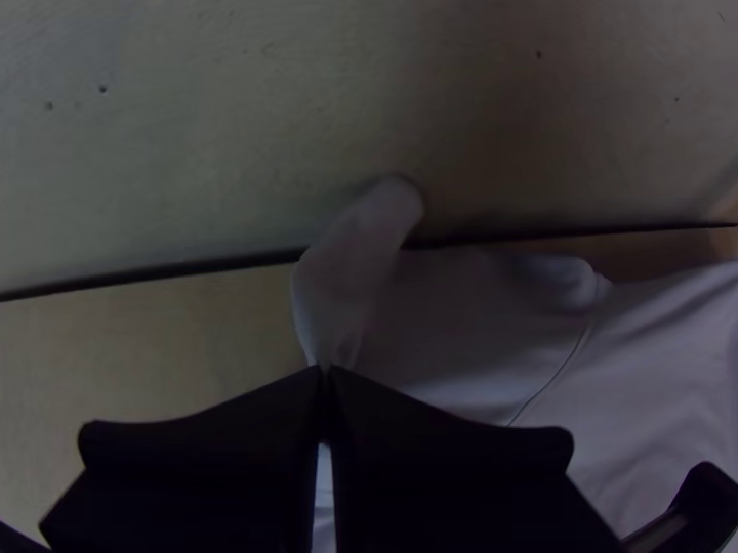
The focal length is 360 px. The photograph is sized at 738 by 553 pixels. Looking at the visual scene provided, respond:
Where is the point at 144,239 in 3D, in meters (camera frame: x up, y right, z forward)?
(0.026, -0.147, 0.200)

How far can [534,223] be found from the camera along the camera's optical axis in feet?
0.920

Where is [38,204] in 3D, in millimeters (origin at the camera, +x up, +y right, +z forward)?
(45, -193, 138)

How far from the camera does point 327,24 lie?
110mm

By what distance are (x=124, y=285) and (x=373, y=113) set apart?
20.2cm

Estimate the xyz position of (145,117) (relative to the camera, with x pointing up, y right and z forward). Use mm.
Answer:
(72, -97, 123)

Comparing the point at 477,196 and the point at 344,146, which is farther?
the point at 477,196

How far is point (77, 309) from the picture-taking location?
19.5cm

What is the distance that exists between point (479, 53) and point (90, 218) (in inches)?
9.19

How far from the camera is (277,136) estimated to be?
0.517 ft

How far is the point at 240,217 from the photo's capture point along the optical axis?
207 mm

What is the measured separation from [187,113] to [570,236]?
313 mm

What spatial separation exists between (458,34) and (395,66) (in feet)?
0.107

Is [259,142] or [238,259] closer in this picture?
[259,142]

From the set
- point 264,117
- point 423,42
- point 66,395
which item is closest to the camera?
point 423,42

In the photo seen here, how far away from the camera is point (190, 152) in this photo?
0.493 feet

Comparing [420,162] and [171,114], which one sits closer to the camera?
[171,114]

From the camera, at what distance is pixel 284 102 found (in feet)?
0.462

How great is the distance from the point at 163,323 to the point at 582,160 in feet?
1.024

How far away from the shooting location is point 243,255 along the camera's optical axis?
0.244 meters

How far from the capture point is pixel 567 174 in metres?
0.226

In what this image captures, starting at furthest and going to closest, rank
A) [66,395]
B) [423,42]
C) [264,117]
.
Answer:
[66,395] > [264,117] > [423,42]

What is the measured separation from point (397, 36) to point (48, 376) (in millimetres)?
303
